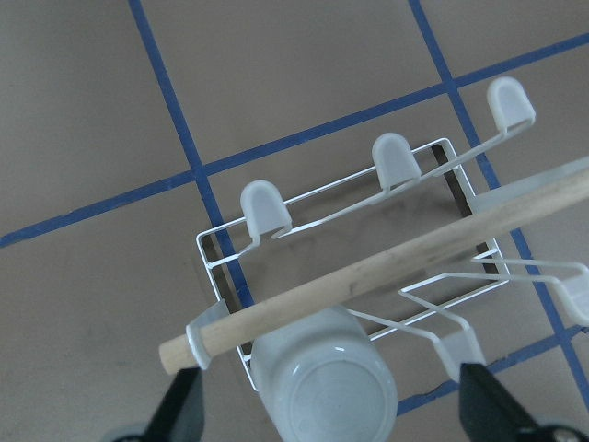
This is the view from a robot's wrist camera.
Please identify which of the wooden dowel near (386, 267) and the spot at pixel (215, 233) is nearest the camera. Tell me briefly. The wooden dowel near (386, 267) is closer to the camera.
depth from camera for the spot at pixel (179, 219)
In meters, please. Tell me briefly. It's 0.355 metres away.
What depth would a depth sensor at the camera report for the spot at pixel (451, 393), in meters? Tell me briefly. Approximately 0.352 metres.
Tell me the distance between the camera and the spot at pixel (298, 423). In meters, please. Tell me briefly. Close to 0.189 metres.
